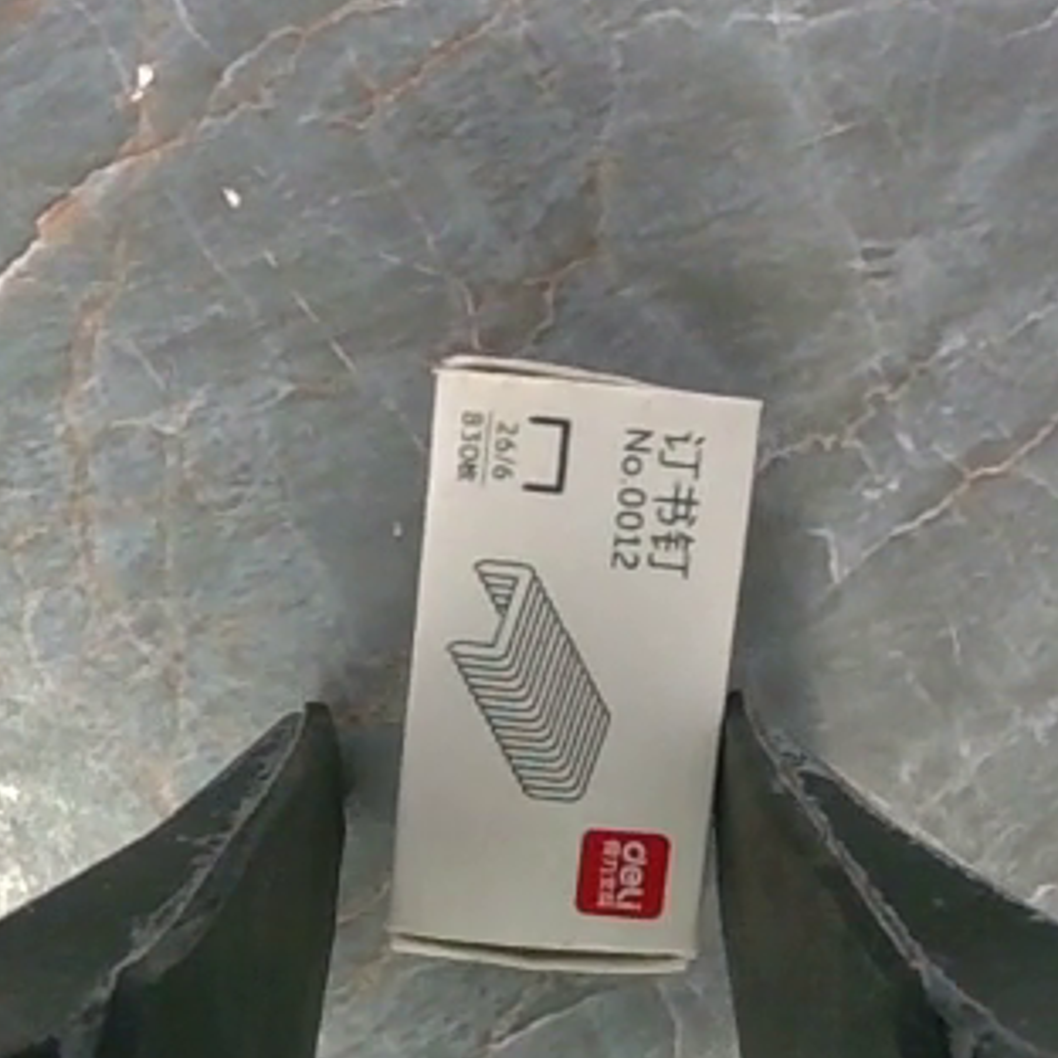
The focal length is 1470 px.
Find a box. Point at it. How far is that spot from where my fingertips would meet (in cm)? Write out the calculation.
Where the fingertips would meet: at (526, 740), depth ≈ 15.0 cm
Box: at (584, 537), depth ≈ 13.8 cm
Ahead = object depth - fingertip depth = 13.8 - 15.0 = -1.2 cm
Right of the fingertips ≈ 0.6 cm
Down from the fingertips ≈ -2.0 cm
Total distance = √(ahead² + right² + down²) = √((-1.2)² + 0.6² + (-2.0)²) = 2.4 cm
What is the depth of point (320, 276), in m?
0.149
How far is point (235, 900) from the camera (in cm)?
9.5
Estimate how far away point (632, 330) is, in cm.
15.0
